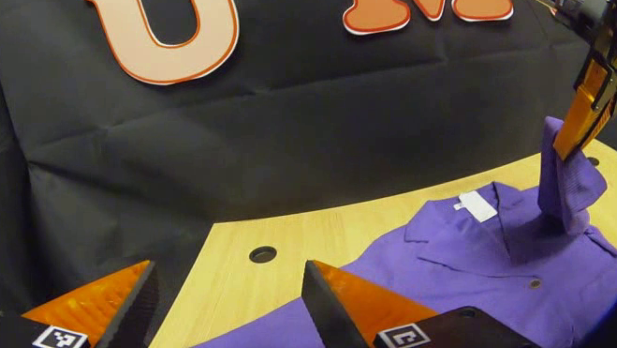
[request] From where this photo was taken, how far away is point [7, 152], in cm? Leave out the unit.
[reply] 44.3
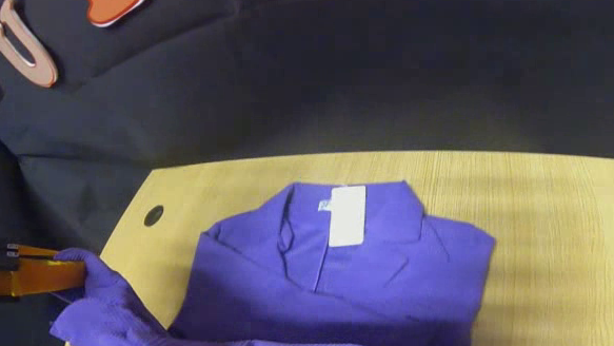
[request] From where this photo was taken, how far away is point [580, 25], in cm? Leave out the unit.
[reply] 20.0
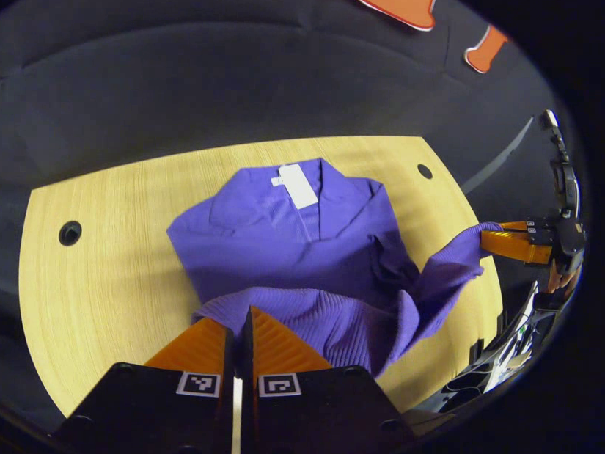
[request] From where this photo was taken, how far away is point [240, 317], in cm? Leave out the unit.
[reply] 12.6
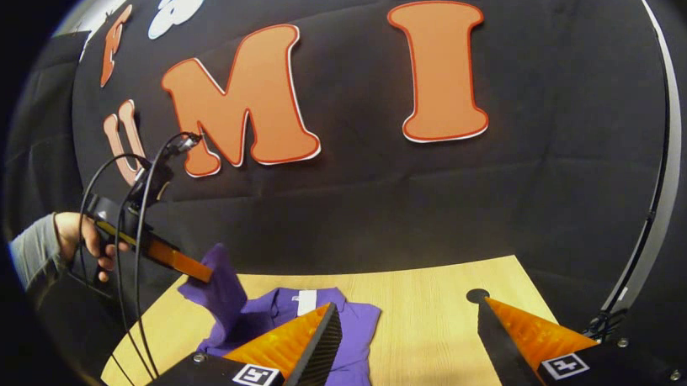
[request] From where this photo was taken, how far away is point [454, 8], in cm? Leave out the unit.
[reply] 33.1
